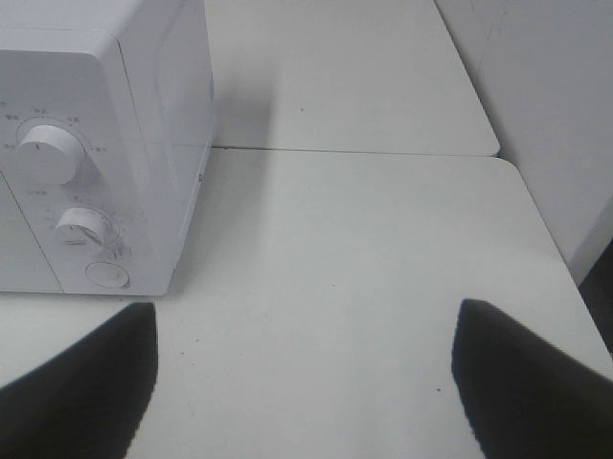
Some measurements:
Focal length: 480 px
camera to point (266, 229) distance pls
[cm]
Roughly 52.8 cm.
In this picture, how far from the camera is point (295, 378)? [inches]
Roughly 15.9 in.
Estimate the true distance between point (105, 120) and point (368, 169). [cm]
Roughly 36.5 cm.
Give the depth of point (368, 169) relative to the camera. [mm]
Roughly 609 mm.
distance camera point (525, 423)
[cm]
Roughly 9.0 cm.
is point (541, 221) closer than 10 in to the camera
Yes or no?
No.
